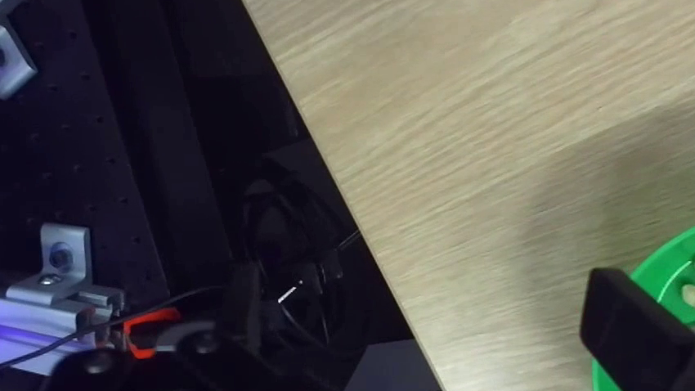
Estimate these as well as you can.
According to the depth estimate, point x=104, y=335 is three hundred fifty millimetres from the camera.
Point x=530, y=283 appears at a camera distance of three hundred forty millimetres.
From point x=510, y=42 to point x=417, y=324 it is one hundred sixty-eight millimetres.
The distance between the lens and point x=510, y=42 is three hundred eighteen millimetres.
